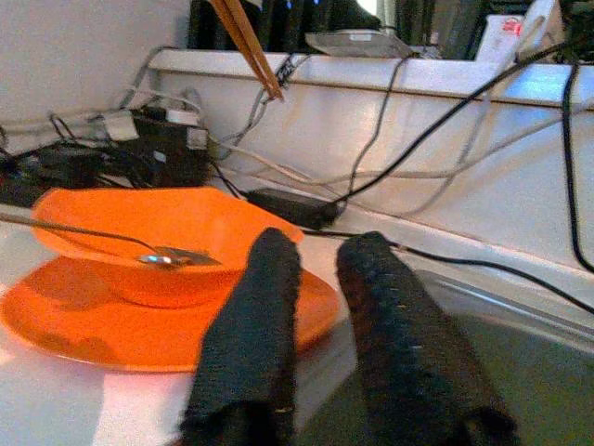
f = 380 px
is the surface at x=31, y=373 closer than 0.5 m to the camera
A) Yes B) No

A

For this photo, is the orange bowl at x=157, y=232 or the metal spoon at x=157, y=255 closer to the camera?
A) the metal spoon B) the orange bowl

A

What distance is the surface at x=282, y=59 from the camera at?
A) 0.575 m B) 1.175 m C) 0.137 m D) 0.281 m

A

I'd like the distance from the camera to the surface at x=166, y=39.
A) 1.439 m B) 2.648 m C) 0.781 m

C

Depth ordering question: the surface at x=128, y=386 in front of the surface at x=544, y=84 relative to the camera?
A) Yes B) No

A

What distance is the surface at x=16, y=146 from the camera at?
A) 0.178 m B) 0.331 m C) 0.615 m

C

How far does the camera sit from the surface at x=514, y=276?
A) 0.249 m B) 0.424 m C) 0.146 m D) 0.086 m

B

